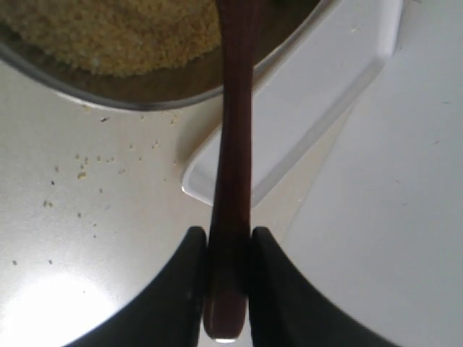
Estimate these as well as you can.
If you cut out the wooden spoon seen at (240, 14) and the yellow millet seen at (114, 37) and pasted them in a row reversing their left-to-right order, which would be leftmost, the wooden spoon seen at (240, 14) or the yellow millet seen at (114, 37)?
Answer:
The wooden spoon.
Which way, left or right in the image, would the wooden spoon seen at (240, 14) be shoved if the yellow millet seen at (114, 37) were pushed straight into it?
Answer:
Right.
